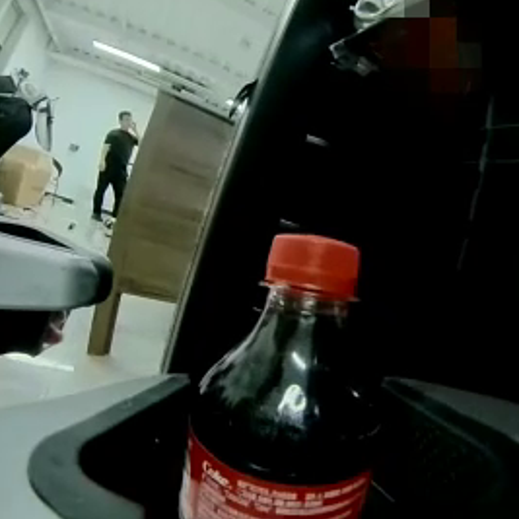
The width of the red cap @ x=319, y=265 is 0.7 in.
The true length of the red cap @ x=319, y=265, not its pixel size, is 1.2 in.
